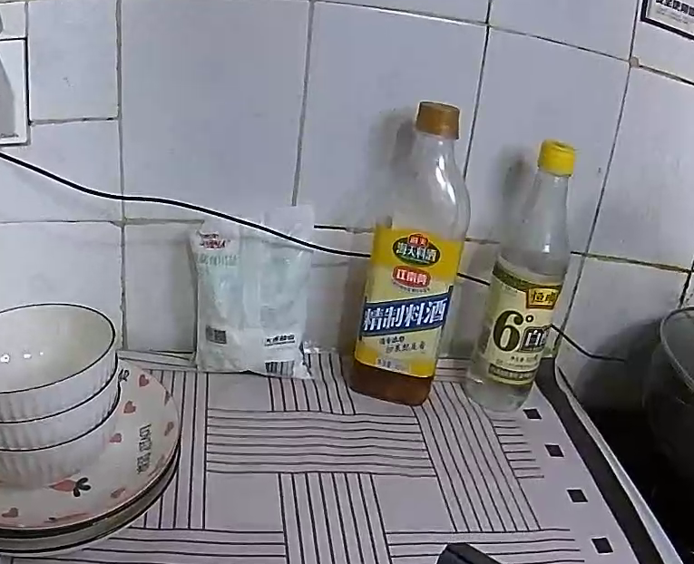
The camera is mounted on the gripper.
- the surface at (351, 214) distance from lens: 24 in
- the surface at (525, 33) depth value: 22 in
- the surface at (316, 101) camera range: 22 in
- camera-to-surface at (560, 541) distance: 19 in
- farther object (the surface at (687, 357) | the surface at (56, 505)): the surface at (687, 357)
